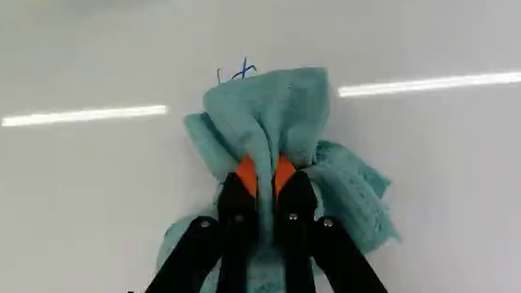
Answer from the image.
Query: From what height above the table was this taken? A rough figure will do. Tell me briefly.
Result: The camera is at 21 cm.
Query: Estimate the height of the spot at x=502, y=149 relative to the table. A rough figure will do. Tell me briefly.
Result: It's 0 cm up.
